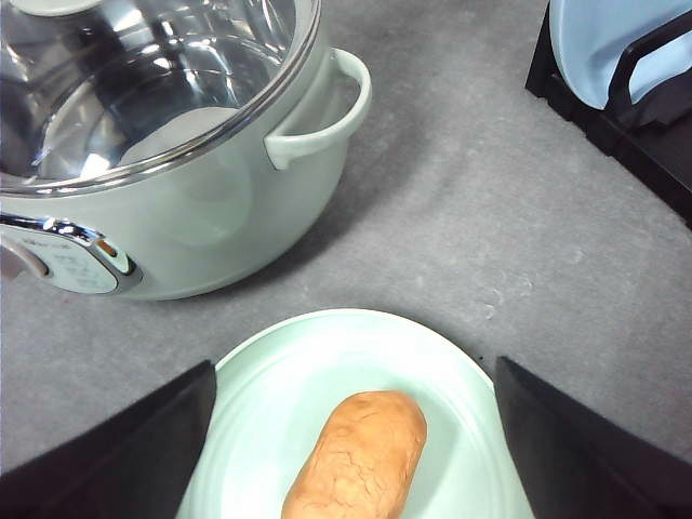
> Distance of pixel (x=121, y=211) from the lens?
235 mm.
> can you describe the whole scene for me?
a pale green plate with an orange-brown, bread-like or sweet potato-like item on it sits on a grey surface, between two dark gripper fingers. behind it on the left is a light green electric pot with a clear lid, and at the top right is a black rack holding something light blue.
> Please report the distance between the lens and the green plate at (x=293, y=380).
300 mm.
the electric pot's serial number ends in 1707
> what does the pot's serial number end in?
1707
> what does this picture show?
it shows a gripper's view of a grey surface with a brownish, oblong food-like item on a plate, an electric pot and a black rack holding something blue.
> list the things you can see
electric pot with clear lid, plate, orange-brown food-like item, black rack, light blue dish-like item, gripper fingers
